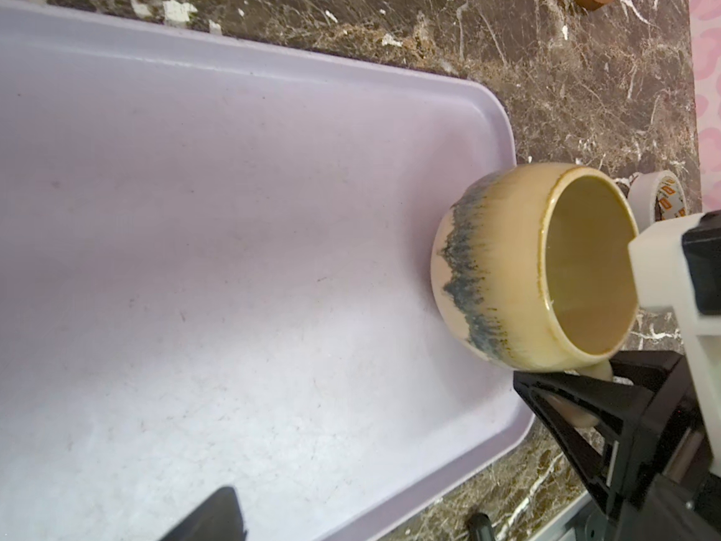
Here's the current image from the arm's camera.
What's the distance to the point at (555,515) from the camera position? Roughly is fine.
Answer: 304 mm
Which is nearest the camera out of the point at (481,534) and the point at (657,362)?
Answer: The point at (657,362)
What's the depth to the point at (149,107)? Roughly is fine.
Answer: 180 mm
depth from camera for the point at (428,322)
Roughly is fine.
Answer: 242 mm
